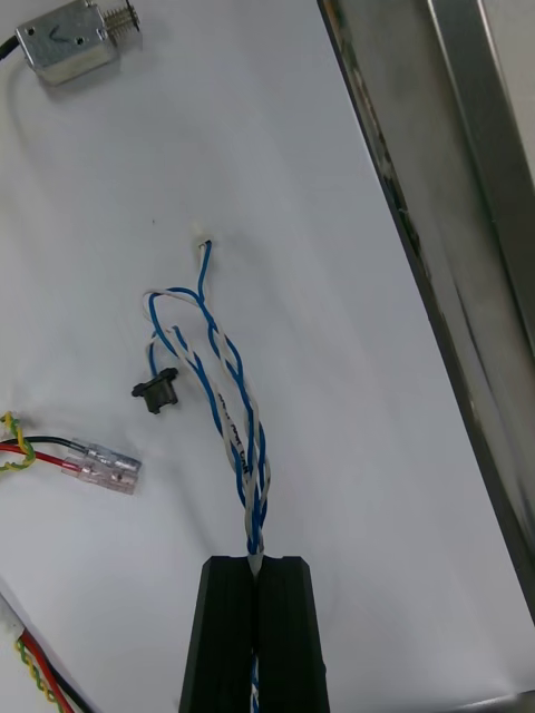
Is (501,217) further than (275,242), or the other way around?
(275,242)

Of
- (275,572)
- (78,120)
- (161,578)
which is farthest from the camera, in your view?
(161,578)

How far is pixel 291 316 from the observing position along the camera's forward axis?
0.132 meters

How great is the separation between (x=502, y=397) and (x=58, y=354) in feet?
0.432

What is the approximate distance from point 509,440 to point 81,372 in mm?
134

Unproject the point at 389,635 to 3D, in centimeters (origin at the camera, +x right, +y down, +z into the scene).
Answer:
(4.8, 10.1, 15.8)

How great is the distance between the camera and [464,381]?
0.445ft

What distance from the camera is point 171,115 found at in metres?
0.119

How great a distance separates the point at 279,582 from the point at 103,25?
0.137 meters

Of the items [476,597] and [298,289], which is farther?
[476,597]

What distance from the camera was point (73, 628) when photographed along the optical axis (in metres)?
0.153

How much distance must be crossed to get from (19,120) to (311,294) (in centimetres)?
9.3

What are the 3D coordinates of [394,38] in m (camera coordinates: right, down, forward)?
(0.031, -0.073, 0.100)

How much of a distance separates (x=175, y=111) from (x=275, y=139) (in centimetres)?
2.8

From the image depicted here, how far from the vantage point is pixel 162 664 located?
158 millimetres

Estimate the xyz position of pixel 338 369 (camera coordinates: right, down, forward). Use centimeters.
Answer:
(2.5, 0.4, 13.5)

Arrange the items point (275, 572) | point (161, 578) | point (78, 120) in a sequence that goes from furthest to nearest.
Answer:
point (161, 578)
point (78, 120)
point (275, 572)

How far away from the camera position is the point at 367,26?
10.6 cm

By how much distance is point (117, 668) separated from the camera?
15.8 centimetres

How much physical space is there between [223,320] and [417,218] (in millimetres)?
62

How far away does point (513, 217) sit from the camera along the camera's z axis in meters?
0.099

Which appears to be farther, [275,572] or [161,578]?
[161,578]

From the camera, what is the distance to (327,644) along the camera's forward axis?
158 mm
